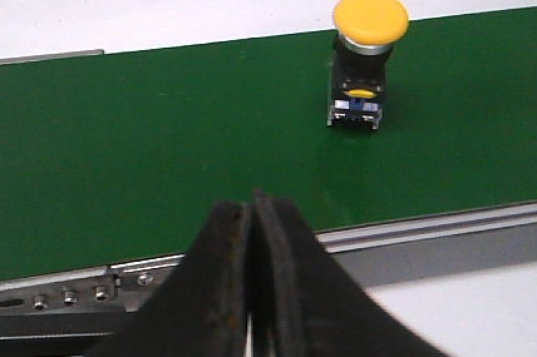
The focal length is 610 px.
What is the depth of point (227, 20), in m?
0.52
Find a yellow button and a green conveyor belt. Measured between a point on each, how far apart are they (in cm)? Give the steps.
Yellow button: at (370, 18), depth ≈ 30.2 cm
Green conveyor belt: at (103, 155), depth ≈ 34.3 cm
Difference in the image plane ≈ 15.8 cm
Depth difference = 34.3 − 30.2 = 4.1 cm
Straight-line distance = √(difference in the image plane² + depth difference²) = √(15.8² + 4.1²) = 16.3 cm
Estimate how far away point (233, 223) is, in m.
0.11
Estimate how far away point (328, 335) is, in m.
0.07
